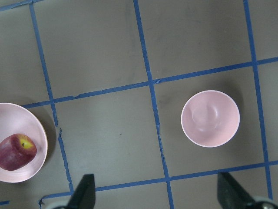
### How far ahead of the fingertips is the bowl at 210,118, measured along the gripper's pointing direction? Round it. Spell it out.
thirty centimetres

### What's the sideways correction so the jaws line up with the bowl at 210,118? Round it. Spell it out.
fourteen centimetres to the right

